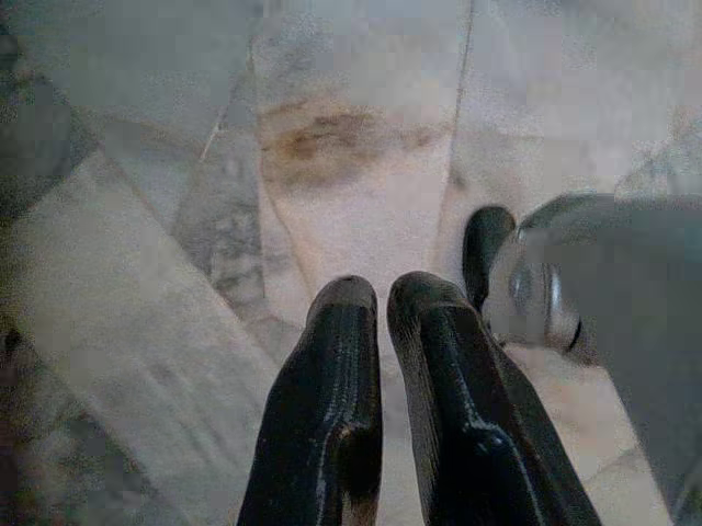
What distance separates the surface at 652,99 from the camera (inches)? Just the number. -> 22.4
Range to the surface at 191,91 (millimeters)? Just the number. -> 597
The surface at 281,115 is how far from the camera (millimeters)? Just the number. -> 597
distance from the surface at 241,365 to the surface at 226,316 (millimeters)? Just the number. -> 78
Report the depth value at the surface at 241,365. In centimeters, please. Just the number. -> 66.0
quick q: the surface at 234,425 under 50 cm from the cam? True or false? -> false
